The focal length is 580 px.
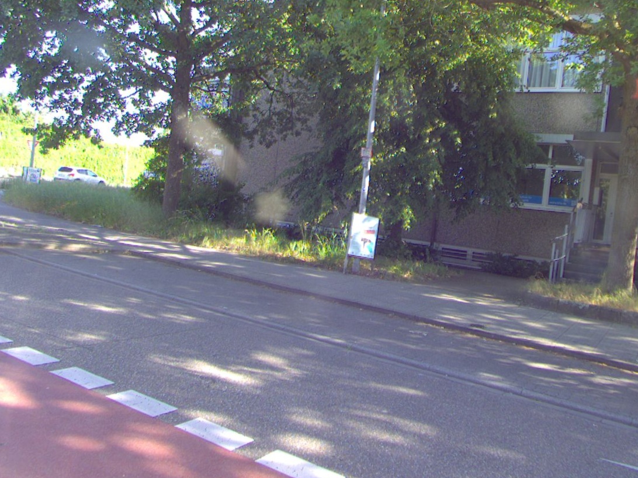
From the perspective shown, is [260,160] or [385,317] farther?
[260,160]

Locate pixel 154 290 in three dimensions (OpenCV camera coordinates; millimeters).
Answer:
(-2483, 757, 8883)

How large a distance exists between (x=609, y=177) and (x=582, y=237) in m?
4.15

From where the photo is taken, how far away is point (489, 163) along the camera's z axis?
14.1 metres

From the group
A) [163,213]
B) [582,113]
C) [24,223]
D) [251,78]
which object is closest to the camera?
[24,223]

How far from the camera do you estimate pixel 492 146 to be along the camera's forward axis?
1444 centimetres

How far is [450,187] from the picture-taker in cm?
1552

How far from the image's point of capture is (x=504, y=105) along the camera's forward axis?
46.8ft

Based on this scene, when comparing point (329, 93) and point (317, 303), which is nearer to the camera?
point (317, 303)

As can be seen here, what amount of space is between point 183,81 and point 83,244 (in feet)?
20.5

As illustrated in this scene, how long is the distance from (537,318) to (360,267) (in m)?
4.00

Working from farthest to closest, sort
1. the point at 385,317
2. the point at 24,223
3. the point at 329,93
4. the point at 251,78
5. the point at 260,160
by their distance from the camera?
the point at 260,160
the point at 251,78
the point at 24,223
the point at 329,93
the point at 385,317

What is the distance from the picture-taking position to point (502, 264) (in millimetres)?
17571

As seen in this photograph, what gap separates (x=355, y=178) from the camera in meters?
14.3

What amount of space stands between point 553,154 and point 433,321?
12.4 metres

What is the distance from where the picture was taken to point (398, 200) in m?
13.8

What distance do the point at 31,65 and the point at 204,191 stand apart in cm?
632

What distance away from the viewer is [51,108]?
64.7 feet

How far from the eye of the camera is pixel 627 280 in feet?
33.5

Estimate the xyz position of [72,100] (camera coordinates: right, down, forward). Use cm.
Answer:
(-759, -412, 1795)

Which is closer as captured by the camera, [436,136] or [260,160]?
[436,136]

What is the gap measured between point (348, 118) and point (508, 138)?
413cm

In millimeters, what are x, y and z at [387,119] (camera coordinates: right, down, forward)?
(1623, -2732, 13476)
